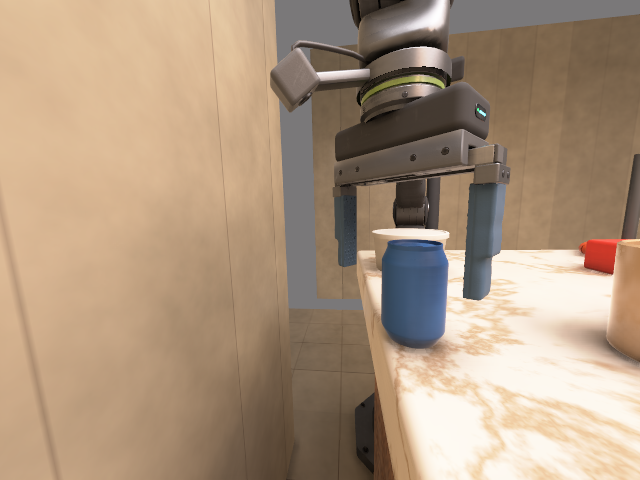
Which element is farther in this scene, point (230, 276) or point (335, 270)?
point (335, 270)

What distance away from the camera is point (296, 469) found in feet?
2.96

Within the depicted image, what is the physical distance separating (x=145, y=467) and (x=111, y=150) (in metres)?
0.36

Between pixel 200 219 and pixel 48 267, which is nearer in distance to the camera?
pixel 48 267

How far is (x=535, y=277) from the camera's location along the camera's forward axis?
0.38 m

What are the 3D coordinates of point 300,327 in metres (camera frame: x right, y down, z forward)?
(-0.173, 0.777, 1.991)

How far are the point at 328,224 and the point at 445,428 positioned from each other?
94.17 inches

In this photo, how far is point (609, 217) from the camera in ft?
7.18

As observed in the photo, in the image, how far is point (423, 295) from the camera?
0.593 feet

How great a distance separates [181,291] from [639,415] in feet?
1.42

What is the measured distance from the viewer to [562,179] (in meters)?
2.19

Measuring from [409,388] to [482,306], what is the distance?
0.602 ft

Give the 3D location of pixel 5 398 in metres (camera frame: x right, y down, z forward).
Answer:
(-0.220, 0.111, 0.157)

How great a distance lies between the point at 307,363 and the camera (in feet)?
4.99

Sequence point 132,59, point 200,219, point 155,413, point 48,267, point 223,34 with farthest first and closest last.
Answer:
point 223,34
point 200,219
point 155,413
point 132,59
point 48,267

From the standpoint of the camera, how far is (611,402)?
0.451 feet

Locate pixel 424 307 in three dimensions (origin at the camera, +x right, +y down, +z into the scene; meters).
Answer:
(0.085, 0.055, 0.182)

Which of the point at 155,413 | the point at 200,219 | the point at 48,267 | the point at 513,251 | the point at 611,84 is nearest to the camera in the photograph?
the point at 48,267

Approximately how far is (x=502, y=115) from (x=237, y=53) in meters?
2.69

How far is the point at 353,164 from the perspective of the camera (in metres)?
0.20

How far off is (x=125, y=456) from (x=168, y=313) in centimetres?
14.7

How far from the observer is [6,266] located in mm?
158

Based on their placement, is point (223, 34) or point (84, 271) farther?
point (223, 34)
